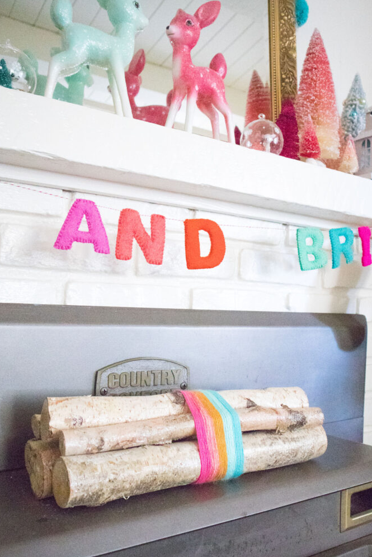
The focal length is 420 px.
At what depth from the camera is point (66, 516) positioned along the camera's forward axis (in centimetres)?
47

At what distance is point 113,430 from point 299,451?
0.94 ft

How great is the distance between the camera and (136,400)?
1.93ft

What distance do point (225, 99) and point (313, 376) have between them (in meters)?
0.60

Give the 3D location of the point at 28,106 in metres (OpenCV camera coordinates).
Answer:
(-0.23, -0.25, 0.61)

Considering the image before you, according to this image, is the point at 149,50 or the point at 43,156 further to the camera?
the point at 149,50

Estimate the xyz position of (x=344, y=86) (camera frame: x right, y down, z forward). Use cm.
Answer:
(46, -55, 121)

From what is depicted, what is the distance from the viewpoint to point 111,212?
2.64ft

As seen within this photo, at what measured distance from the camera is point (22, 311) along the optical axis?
2.20 ft

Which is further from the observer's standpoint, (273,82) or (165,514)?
(273,82)

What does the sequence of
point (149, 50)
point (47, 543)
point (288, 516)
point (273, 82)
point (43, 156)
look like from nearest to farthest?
point (47, 543) → point (288, 516) → point (43, 156) → point (149, 50) → point (273, 82)

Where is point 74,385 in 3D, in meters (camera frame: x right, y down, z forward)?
(-0.17, 0.17, 0.65)

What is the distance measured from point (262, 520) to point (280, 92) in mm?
922

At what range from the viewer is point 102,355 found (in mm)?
682

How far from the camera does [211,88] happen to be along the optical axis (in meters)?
0.81

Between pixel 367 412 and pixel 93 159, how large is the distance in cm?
96

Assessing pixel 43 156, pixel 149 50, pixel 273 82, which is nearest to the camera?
pixel 43 156

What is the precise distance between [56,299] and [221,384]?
1.13 ft

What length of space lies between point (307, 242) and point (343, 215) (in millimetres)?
101

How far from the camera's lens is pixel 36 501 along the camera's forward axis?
1.66 feet

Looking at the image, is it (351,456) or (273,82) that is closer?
(351,456)

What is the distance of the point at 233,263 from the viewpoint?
3.10ft

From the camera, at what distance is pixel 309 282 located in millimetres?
1053
